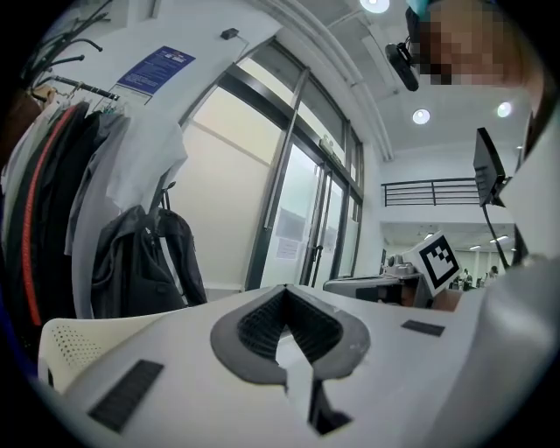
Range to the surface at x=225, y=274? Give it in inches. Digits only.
40.2
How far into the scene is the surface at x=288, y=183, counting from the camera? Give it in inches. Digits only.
56.5
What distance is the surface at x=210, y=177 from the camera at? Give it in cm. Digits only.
93.5
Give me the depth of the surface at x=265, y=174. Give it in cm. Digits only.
127.1
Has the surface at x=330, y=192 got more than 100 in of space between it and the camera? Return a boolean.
False
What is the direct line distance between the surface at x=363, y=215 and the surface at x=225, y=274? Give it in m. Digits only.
3.195
